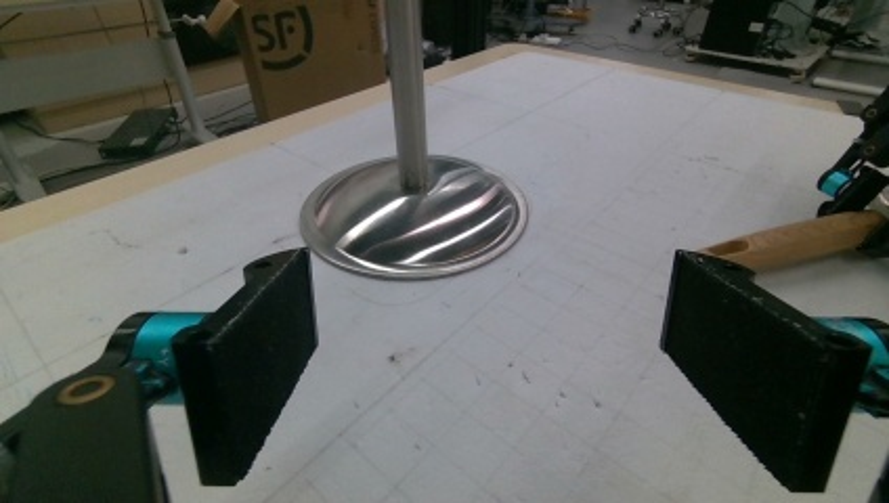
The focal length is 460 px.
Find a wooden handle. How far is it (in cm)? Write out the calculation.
Location: (778, 246)
Endpoints: (790, 224), (798, 261)
Size in pixels = √((798 − 790)² + (261 − 224)²) = 38 px
Real size ≈ 2.1 cm
Depth = focal length × real size ÷ size in pixels = 460 × 2.1 ÷ 38 = 25.4 cm
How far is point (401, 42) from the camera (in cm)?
24.4
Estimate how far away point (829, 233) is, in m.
0.252
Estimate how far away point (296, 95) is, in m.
1.674
